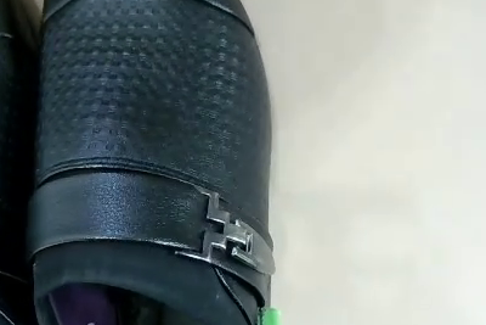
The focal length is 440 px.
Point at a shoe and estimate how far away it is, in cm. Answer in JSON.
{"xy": [152, 246], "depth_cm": 11.4}
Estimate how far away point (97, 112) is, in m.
0.125
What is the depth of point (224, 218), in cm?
12.7
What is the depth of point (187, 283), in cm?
11.5
